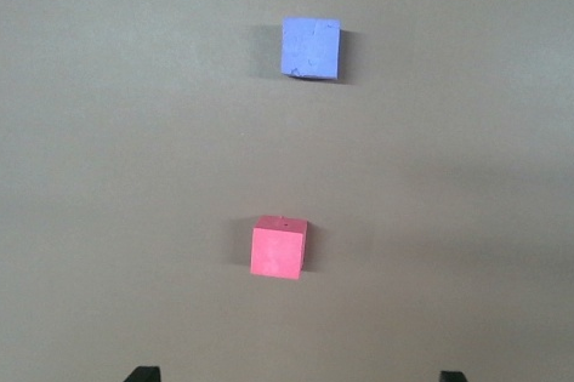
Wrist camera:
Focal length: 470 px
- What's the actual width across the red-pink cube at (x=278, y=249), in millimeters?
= 64
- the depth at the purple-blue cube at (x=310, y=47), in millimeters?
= 506
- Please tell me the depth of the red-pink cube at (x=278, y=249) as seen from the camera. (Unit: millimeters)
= 565
